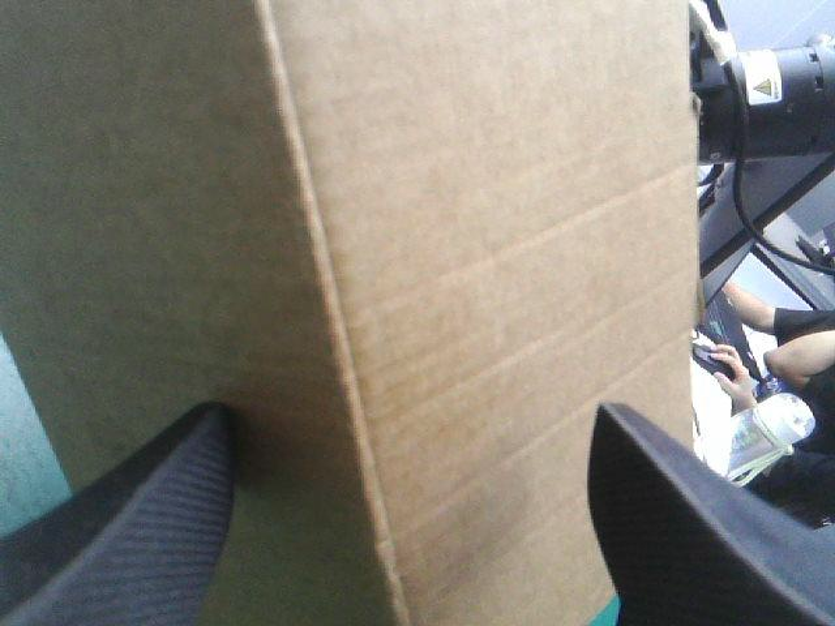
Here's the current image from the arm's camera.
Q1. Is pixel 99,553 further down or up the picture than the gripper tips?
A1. Down

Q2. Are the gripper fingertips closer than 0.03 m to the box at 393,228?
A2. No

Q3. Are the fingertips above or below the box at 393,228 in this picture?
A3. Below

